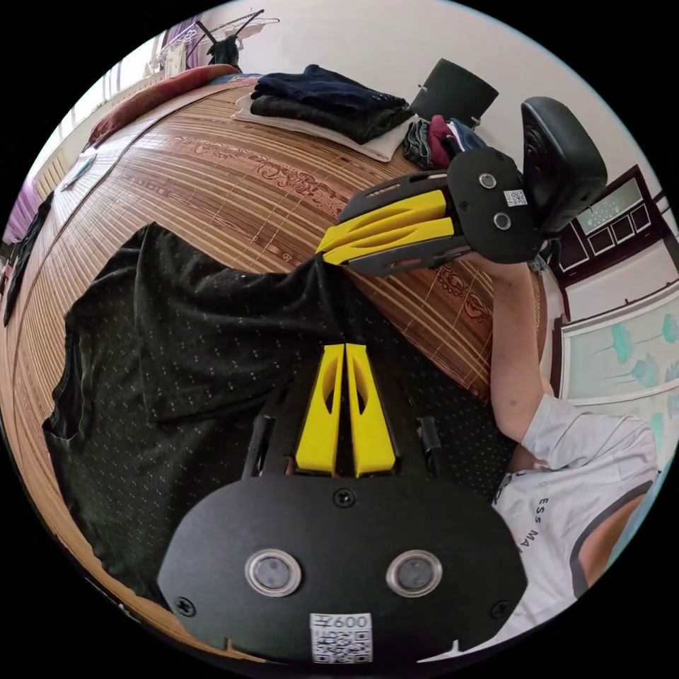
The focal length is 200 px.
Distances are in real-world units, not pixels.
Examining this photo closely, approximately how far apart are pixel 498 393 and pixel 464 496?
312mm

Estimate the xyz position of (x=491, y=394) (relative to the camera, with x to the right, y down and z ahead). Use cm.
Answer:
(26.0, 8.6, 28.4)

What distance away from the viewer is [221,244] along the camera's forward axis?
200 mm

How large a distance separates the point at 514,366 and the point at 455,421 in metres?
0.126

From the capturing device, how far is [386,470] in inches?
2.41

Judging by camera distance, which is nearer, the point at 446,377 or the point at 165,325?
the point at 165,325

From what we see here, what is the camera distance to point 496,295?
240mm

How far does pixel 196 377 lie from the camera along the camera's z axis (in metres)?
0.160

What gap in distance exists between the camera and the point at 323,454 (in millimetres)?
64

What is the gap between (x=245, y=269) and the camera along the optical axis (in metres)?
0.205

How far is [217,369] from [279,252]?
14.6cm

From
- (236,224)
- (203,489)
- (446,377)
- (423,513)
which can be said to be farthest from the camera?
(446,377)

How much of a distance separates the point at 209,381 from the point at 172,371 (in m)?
0.045

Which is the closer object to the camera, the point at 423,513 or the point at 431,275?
the point at 423,513

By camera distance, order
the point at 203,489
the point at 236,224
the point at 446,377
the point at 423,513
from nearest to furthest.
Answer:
the point at 423,513, the point at 203,489, the point at 236,224, the point at 446,377

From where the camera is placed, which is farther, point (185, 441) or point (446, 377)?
point (446, 377)

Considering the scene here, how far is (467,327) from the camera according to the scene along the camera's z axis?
0.260m

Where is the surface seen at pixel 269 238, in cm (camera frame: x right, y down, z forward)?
(-8.6, -12.7, 21.0)

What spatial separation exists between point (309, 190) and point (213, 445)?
0.313 m

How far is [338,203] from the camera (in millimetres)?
217

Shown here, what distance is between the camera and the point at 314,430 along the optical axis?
0.238 feet

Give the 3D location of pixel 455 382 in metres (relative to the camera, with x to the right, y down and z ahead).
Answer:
(0.164, 0.055, 0.260)

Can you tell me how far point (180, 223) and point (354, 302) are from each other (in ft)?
0.857
